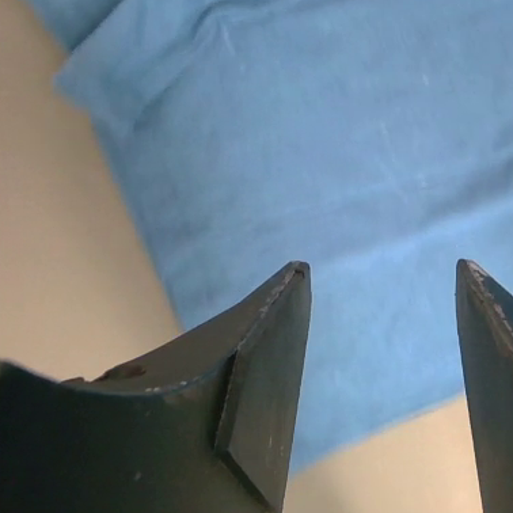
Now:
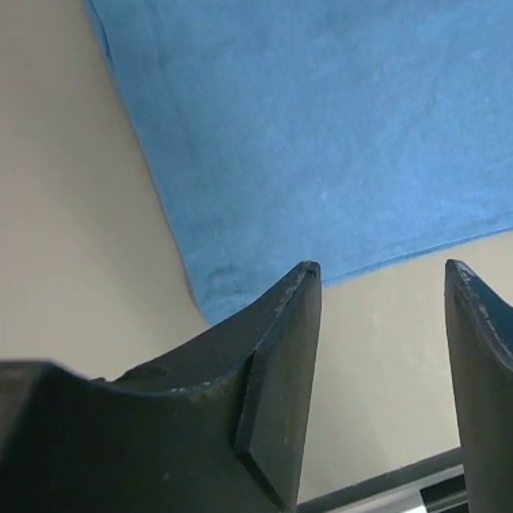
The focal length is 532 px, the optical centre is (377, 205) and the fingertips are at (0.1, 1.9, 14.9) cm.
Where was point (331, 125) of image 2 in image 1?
[337, 323]
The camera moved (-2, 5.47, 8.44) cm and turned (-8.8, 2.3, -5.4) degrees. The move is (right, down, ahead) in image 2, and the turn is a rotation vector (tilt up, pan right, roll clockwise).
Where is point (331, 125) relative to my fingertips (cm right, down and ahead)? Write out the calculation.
In image 1: (337, 323)
Lens distortion: small
Corrected for the turn = (337, 323) rotated by (8.8, -2.3, 5.4) degrees = (310, 235)
Parallax in y = 235 − 125 = 110 px
Pixels from centre = 235 − 205 = 30 px
Depth = (focal length × move down − pixels from centre × move ahead) / parallax = (532 × 5.47 − 30 × 8.44) / 110 = (2910.04 − 253.2) / 110 = 2656.84 / 110 = 24.2 cm
Right of the camera = (x − centre x) × depth / focal length = (331 − 377) × 24.2 / 532 = -2.1 cm
Down from the camera = (y − centre y) × depth / focal length = (125 − 205) × 24.2 / 532 = -3.6 cm
From the fingertips = (right, down, depth) − fingertips = (-2.1, -3.6, 24.2) − (0.1, 1.9, 14.9) = (-2.2, -5.5, 9.3) cm
Between the fingers? no
